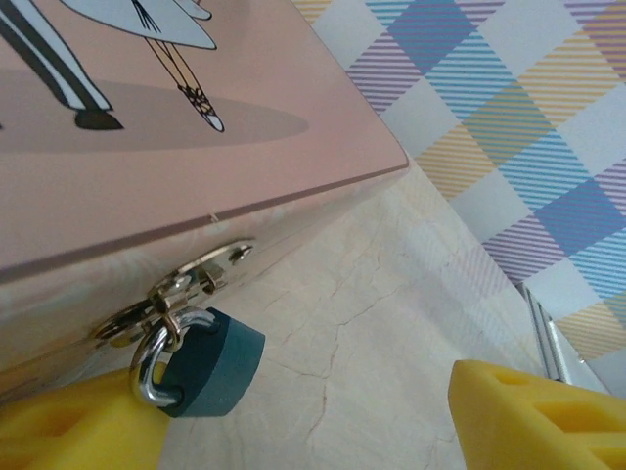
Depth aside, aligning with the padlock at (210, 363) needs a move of 0.021 m left and 0.012 m up.
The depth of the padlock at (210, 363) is 0.082 m.
